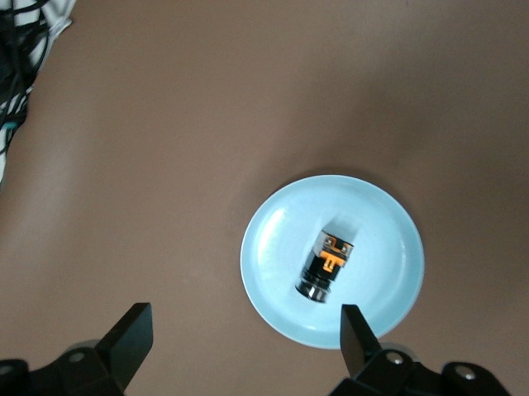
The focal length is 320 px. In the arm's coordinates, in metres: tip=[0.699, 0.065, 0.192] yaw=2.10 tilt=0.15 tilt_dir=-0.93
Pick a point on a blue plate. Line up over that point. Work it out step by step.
Blue plate: at (381, 278)
Where the gripper would land: (282, 242)
Gap right in the picture ≈ 0.103 m
Gap up in the picture ≈ -0.037 m
Picture right, in the arm's axes = (cos(yaw), sin(yaw)) = (cos(2.10), sin(2.10)) = (-0.505, 0.863)
Picture up, in the arm's axes = (-sin(yaw), cos(yaw)) = (-0.863, -0.505)
Move = gap right · picture right + gap up · picture up = 0.103 · (-0.505, 0.863) + (-0.037) · (-0.863, -0.505) = (-0.020, 0.108) m
Goal = tip + move = (0.699, 0.065) + (-0.020, 0.108) = (0.679, 0.173) m
Length of the move = √((-0.020)² + 0.108²) = 0.110 m
Lined up before moving (within 0.02 m)? 0.110 ≥ 0.02, so no
